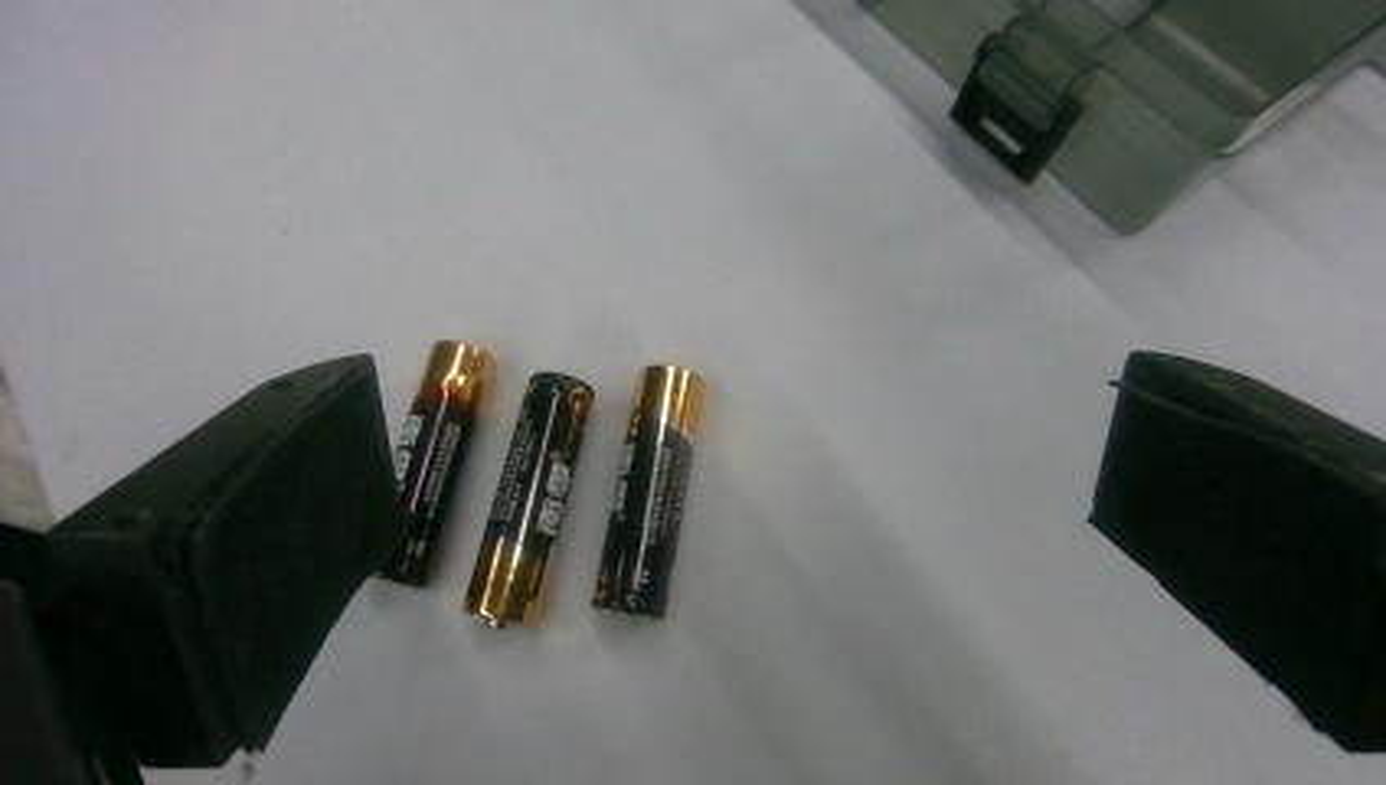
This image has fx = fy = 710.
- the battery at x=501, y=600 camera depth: 12.8 centimetres
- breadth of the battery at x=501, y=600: 1.3 centimetres
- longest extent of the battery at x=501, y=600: 5.0 centimetres
